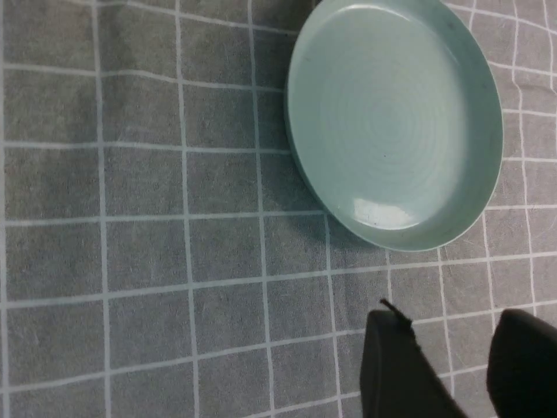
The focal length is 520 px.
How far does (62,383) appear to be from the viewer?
0.26 meters

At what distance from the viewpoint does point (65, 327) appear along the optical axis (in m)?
0.26

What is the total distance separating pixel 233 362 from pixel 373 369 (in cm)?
23.3

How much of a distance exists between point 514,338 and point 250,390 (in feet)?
0.77

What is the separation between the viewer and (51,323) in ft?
0.86

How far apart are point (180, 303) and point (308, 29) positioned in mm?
182

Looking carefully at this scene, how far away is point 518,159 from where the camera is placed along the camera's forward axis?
0.46 meters

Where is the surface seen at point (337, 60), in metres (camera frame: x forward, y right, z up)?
(0.339, 0.038, 0.095)

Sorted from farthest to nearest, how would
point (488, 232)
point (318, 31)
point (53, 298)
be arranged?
point (488, 232), point (318, 31), point (53, 298)

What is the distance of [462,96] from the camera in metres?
0.40

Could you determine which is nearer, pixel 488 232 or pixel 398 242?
pixel 398 242

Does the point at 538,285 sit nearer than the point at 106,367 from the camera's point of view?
No

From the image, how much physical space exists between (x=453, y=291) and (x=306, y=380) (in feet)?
0.47

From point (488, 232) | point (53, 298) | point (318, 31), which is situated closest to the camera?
point (53, 298)

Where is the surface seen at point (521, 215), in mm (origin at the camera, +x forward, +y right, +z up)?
(459, 205, -6)

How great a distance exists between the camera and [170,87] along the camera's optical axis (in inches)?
12.05

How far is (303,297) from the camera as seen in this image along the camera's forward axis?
1.131 ft

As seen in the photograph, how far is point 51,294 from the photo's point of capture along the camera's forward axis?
262 millimetres

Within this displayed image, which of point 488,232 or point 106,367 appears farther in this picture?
point 488,232

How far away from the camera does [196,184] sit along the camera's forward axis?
311 mm

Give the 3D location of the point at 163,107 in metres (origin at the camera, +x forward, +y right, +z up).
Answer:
(0.303, -0.067, 0.059)

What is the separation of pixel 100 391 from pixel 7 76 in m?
0.17

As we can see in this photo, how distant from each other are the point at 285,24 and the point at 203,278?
0.17m
